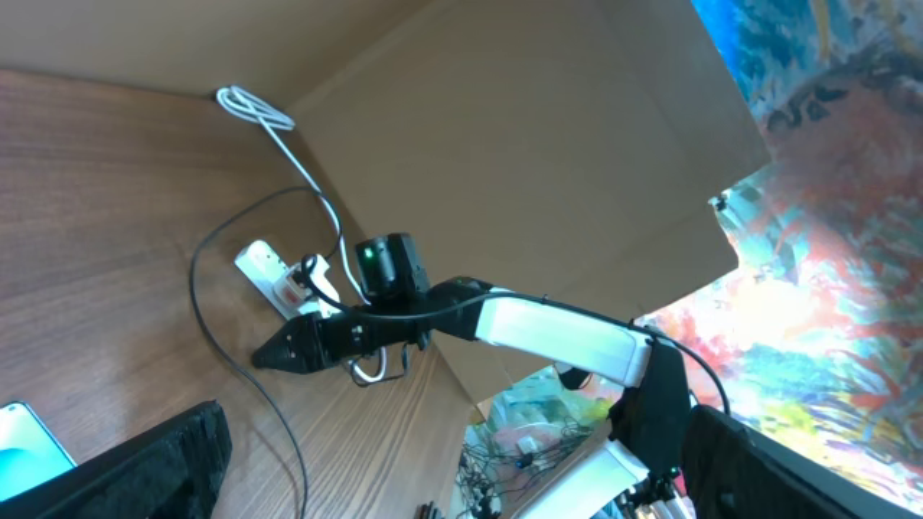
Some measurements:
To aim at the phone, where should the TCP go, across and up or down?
11.9 inches to the left / 7.9 inches down
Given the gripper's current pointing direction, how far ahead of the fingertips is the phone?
6.3 inches
